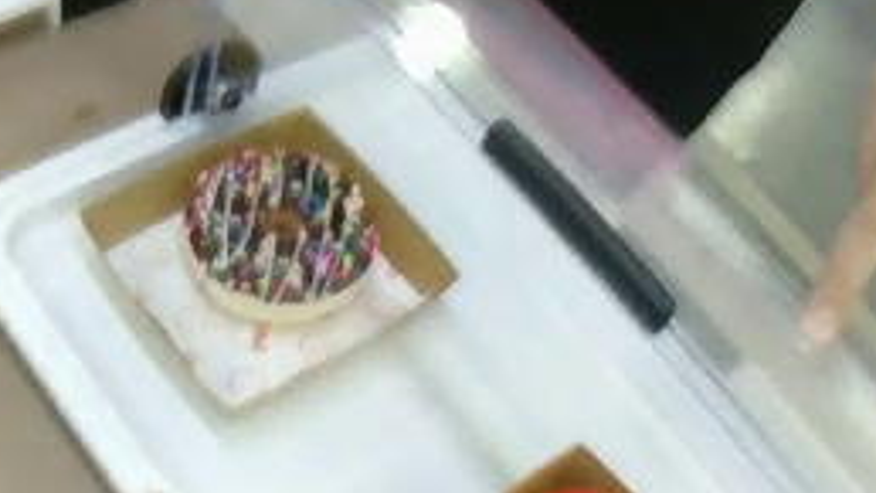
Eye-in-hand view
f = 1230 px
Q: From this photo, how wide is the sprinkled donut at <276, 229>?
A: 92 millimetres
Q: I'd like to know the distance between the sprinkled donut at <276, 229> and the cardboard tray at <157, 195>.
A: 65 millimetres
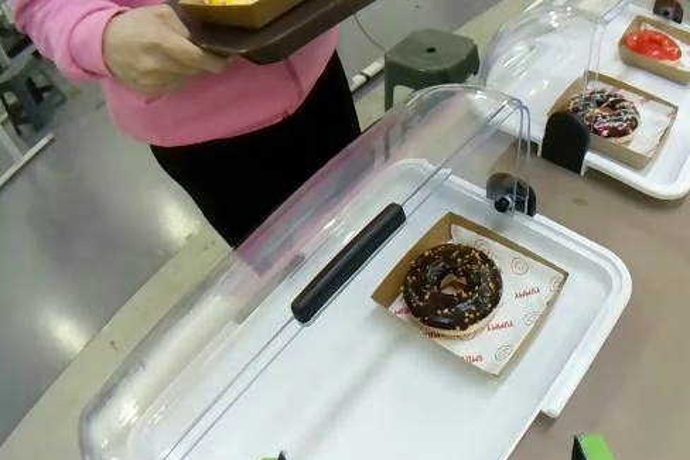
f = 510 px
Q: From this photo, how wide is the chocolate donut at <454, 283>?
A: 90 millimetres
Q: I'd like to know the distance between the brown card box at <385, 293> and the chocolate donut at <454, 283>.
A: 66 millimetres
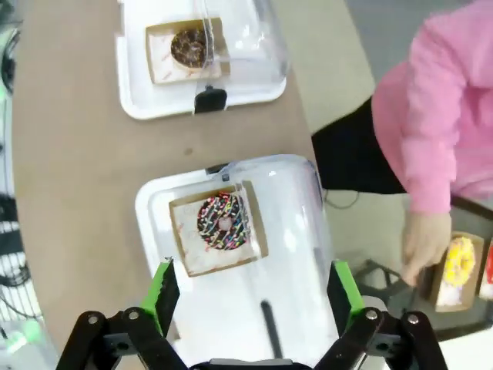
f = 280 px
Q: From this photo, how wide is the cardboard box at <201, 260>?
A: 149 millimetres
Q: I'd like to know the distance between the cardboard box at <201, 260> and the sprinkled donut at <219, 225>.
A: 69 millimetres
